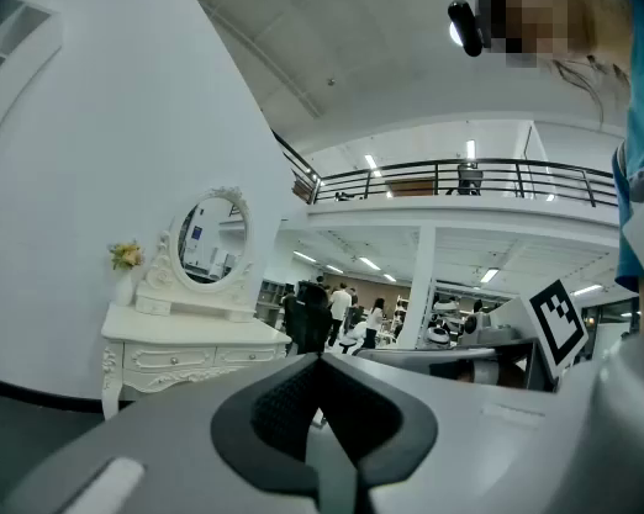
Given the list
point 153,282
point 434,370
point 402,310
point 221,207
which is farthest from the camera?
point 402,310

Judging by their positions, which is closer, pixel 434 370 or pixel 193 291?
pixel 434 370

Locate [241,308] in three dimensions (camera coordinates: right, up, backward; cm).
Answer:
(-54.4, -34.7, -116.0)

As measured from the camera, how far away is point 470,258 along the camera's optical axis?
129.62 inches

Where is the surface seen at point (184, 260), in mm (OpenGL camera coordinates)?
(-795, -14, -927)

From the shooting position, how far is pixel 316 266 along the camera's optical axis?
5.710 meters

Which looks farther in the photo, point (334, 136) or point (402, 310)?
point (402, 310)

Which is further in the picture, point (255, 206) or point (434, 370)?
point (255, 206)

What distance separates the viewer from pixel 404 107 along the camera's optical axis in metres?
3.145

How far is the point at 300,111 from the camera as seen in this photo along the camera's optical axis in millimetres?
4093

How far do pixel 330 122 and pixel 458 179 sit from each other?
326.2cm

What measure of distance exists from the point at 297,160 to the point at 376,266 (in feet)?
11.610

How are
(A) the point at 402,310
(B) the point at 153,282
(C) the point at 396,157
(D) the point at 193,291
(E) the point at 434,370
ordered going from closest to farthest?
(E) the point at 434,370
(B) the point at 153,282
(D) the point at 193,291
(C) the point at 396,157
(A) the point at 402,310

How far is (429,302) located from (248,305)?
226.1 centimetres

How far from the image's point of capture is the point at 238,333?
916mm

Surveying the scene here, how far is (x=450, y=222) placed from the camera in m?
2.303

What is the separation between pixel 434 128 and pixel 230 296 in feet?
17.280

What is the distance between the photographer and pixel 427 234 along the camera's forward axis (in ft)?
8.024

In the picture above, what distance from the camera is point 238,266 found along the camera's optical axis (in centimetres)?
120.9

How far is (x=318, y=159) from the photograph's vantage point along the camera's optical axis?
16.491 ft

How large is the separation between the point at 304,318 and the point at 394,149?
4.834 meters

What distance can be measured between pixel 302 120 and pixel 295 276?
4.330m

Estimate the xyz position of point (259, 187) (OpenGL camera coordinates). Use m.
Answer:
(-0.455, 0.514, -1.293)
